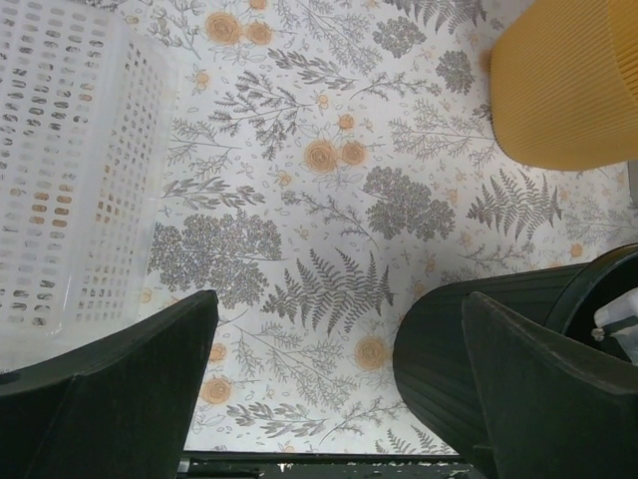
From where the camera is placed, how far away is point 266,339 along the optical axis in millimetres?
471

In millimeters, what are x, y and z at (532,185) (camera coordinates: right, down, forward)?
(298, -76, 578)

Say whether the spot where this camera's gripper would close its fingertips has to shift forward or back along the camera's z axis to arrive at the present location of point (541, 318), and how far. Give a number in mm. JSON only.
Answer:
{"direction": "forward", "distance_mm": 117}

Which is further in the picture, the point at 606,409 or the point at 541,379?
the point at 541,379

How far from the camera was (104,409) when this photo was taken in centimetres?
8.3

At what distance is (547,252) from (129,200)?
0.524 meters

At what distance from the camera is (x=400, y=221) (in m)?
0.524

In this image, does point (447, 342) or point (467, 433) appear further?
point (447, 342)

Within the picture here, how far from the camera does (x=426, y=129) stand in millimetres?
547

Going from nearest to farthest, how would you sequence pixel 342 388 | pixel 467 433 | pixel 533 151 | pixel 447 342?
pixel 467 433 → pixel 447 342 → pixel 342 388 → pixel 533 151

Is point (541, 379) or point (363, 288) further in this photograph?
point (363, 288)

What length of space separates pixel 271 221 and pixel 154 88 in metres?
0.179

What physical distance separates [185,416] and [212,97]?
1.392 feet

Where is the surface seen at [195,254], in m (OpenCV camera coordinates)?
(-0.130, 0.017, 0.464)

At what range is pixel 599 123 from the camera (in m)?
0.427

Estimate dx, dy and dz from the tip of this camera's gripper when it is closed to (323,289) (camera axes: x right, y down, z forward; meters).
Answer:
(-0.002, 0.037, 0.343)

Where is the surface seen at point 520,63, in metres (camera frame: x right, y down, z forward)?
(0.248, -0.216, 0.510)

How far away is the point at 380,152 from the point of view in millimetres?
527

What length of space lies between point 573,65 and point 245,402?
49.3cm

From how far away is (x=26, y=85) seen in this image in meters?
0.351

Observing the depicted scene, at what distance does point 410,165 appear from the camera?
536 millimetres

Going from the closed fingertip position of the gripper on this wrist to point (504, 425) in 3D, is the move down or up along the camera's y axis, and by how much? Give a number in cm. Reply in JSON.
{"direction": "down", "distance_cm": 2.8}

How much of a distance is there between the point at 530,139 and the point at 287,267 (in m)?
0.341

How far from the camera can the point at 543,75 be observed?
470 millimetres

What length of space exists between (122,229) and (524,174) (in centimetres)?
50.5

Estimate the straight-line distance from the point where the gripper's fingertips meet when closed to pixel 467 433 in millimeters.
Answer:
270

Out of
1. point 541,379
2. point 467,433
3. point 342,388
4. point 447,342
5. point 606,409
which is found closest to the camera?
point 606,409
